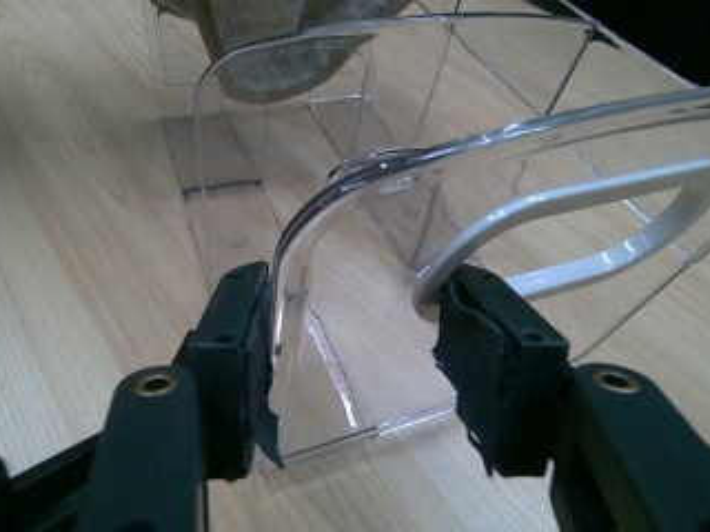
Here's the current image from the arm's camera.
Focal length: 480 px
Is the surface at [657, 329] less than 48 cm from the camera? yes
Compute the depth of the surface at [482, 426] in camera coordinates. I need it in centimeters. ~8.5 cm
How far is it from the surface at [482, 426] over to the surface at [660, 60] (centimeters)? ~187.5 cm
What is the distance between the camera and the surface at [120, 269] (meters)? ~0.225 m
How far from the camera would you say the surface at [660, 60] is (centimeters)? ~157.3 cm
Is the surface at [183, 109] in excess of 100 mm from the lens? yes
